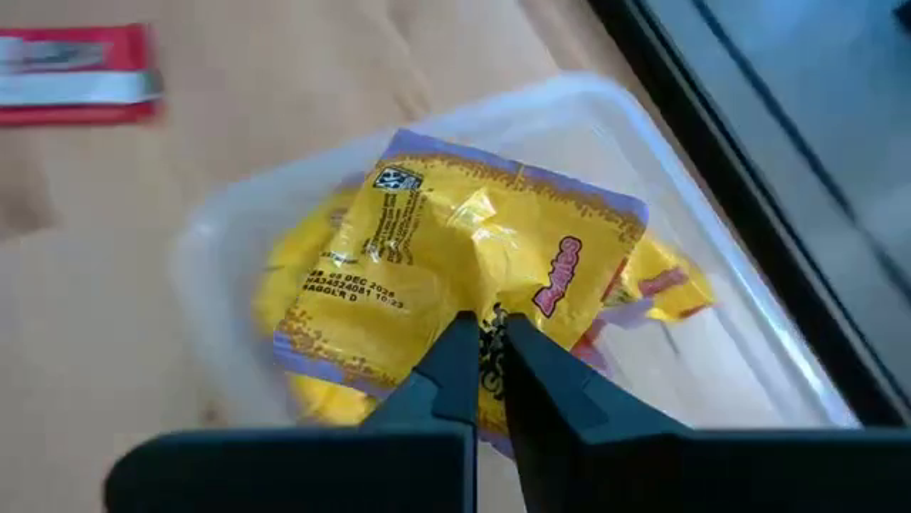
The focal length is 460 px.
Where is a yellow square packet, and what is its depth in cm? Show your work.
Location: (478, 234)
Endpoints: (330, 239), (587, 327)
Size in pixels = √((587 − 330)² + (327 − 239)²) = 272 px
Actual size ≈ 7.0 cm
Distance from the camera = focal length × actual size ÷ size in pixels = 460 × 7.0 ÷ 272 = 11.8 cm
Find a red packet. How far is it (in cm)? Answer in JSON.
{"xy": [77, 71], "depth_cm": 19.4}
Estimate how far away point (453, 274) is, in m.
0.115
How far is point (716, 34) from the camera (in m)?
0.324
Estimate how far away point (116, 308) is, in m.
0.171
